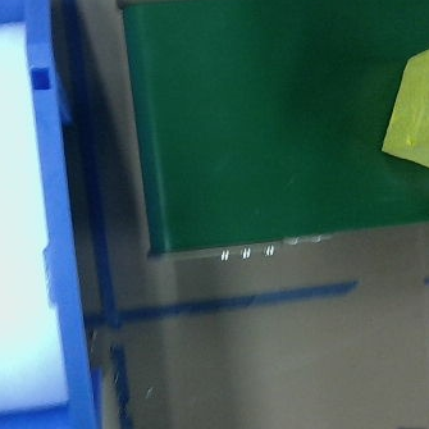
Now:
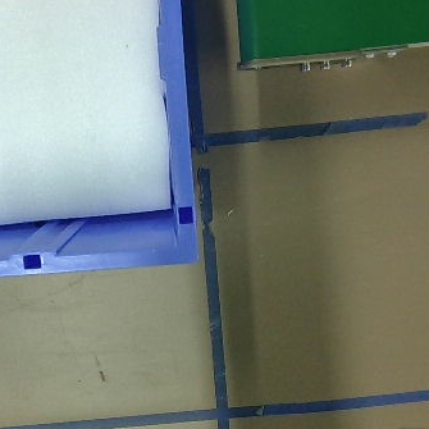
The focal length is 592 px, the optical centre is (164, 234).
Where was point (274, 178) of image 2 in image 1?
[197, 353]
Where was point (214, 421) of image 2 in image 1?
out of view
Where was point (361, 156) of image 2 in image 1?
[290, 327]
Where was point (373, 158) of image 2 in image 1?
[302, 329]
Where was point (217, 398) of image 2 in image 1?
out of view
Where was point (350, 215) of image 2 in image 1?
[281, 391]
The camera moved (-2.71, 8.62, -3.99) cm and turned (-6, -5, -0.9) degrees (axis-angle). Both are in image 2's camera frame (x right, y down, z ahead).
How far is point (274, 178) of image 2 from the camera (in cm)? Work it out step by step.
Same point in image 1: (197, 353)
Lens distortion: small
With the camera's turn undone = (197, 353) rotated by (6, 5, 0.9) degrees = (247, 291)
Disparity in y = 291 − 178 = 113 px
Pixels from centre = 291 − 234 = 57 px
Depth = (focal length × move down − pixels from centre × move ahead) / disparity = (592 × 8.62 − 57 × (-3.99)) / 113 = (5103.04 − (-227.43)) / 113 = 5330.47 / 113 = 47.2 cm
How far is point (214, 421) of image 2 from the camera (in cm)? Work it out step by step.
Same point in image 1: out of view, so can't triangulate
Depth by eye ≈ 50.6 cm
